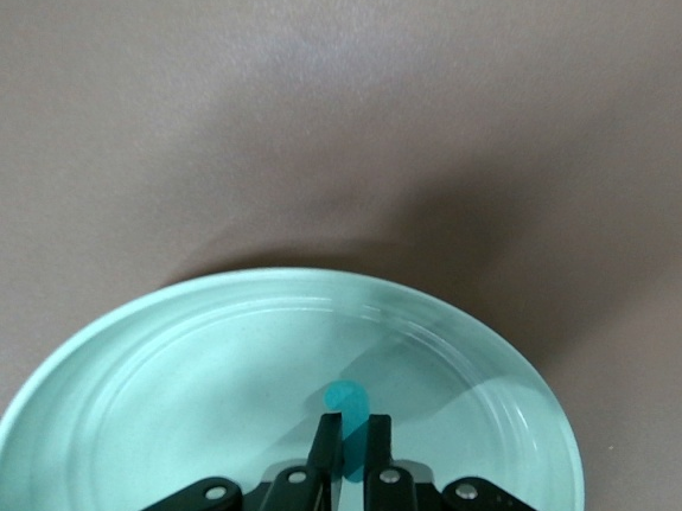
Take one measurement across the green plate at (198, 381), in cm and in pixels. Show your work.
Actual span ≈ 16.1 cm
Opposite edges: (7, 412), (553, 397)
Apparent span = √((553 − 7)² + (412 − 397)²) = 546 px
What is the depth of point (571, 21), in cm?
13.7
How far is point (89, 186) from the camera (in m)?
0.141
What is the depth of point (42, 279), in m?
0.148
